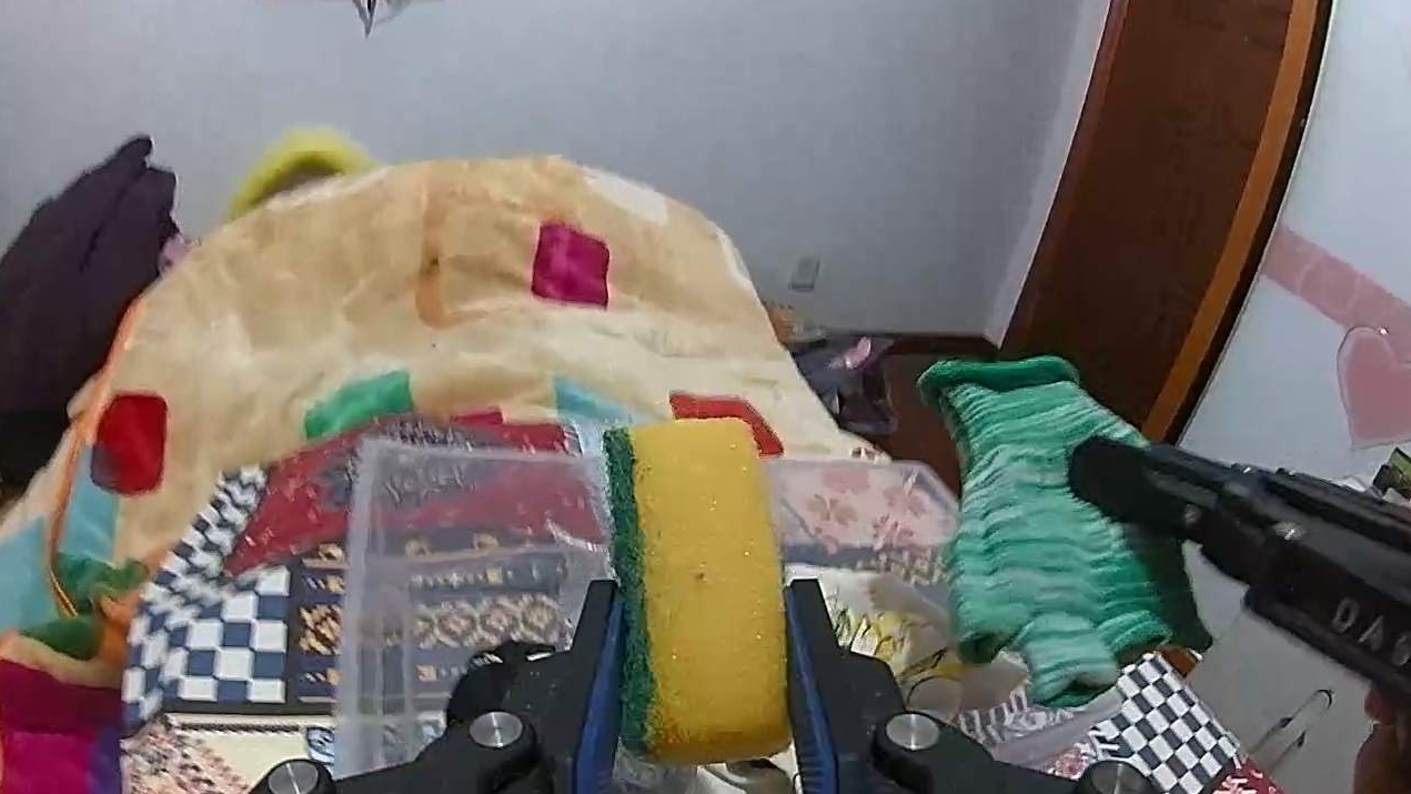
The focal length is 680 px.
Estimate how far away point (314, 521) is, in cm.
31.3
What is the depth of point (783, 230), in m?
1.79
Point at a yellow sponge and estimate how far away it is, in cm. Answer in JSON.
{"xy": [704, 672], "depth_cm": 10.4}
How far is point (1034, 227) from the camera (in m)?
2.12
